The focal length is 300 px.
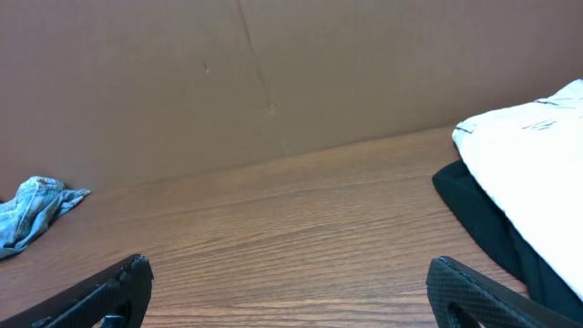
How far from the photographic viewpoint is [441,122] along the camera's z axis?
1.909 feet

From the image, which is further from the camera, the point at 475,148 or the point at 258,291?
the point at 475,148

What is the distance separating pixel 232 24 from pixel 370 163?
0.351 m

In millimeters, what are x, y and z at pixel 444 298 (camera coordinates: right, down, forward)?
(45, 40, 86)

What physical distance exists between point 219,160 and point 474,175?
0.501m

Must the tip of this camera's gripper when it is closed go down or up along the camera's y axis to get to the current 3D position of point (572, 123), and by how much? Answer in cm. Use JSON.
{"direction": "up", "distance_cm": 8.8}

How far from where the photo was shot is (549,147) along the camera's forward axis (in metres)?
0.368

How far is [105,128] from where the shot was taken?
2.194 feet

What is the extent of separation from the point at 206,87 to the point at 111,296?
1.850 ft

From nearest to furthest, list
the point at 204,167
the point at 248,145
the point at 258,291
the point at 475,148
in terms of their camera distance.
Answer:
the point at 258,291 → the point at 475,148 → the point at 248,145 → the point at 204,167

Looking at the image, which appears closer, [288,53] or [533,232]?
[533,232]

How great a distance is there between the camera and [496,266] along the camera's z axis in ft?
0.933

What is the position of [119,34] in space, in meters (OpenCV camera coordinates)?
(-0.321, -0.244, 0.557)

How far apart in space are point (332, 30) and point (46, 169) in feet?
2.552

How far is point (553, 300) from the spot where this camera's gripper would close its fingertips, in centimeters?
25.0

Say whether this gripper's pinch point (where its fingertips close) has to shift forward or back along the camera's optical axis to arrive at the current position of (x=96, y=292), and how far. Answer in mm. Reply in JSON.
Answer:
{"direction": "back", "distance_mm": 26}

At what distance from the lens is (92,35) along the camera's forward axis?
56.2 cm

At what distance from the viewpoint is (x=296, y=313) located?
29.6 centimetres

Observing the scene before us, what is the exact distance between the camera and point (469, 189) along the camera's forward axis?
1.227 feet

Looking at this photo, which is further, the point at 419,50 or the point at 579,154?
the point at 419,50

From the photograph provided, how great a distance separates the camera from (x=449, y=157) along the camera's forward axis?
0.481m

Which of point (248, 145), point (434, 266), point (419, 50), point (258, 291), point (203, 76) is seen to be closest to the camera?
point (434, 266)

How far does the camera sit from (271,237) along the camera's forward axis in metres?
0.416

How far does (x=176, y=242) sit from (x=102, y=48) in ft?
1.352

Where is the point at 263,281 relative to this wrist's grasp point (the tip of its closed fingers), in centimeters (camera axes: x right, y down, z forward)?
(-2.9, 10.5, 25.1)

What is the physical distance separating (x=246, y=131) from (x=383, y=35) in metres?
0.323

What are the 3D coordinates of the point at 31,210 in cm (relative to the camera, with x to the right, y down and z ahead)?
(-54.8, 10.0, 62.2)
